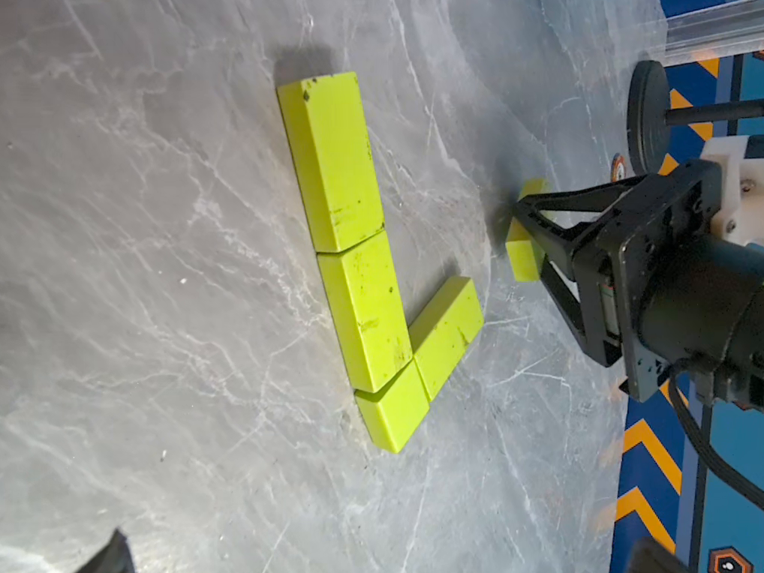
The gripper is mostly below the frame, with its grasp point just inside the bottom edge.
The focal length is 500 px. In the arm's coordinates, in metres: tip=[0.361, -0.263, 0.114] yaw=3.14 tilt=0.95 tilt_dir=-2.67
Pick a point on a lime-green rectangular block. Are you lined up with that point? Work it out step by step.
Lime-green rectangular block: pixel (323, 116)
Spot straight below the gripper: (140, 439)
Offset right in the picture ≈ 0.063 m
Offset up in the picture ≈ 0.099 m
Picture right, in the arm's axes = (cos(yaw), sin(yaw)) = (cos(3.14), sin(3.14)) = (-1.000, 0.002)
Picture up, in the arm's axes = (-sin(yaw), cos(yaw)) = (-0.002, -1.000)
Move = offset right * picture right + offset up * picture up = 0.063 * (-1.000, 0.002) + 0.099 * (-0.002, -1.000) = (-0.063, -0.099) m
New position = tip + move = (0.361, -0.263) + (-0.063, -0.099) = (0.298, -0.362) m
Length of the move = sqrt((-0.063)^2 + (-0.099)^2) = 0.117 m
Lined up (within 0.02 m)? 0.117 >= 0.02, so no
